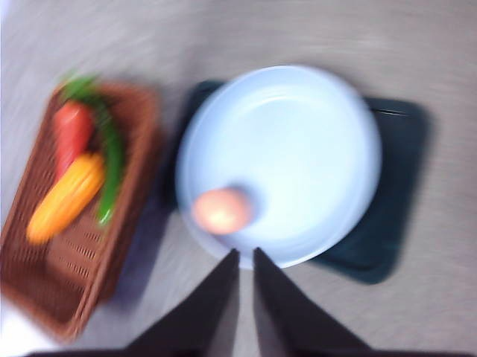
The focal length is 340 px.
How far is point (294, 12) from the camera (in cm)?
37.9
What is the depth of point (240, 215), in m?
0.32
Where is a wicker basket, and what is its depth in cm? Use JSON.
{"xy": [58, 279], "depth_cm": 43.6}
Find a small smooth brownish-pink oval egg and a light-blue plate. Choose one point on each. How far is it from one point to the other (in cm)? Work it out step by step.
Small smooth brownish-pink oval egg: pixel (220, 211), depth ≈ 31.4 cm
Light-blue plate: pixel (285, 134), depth ≈ 34.2 cm
Difference across the image ≈ 9.9 cm
Depth difference = 34.2 - 31.4 = 2.8 cm
Total distance = √(difference across the image² + depth difference²) = √(9.9² + 2.8²) = 10.3 cm
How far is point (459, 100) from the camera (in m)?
0.28
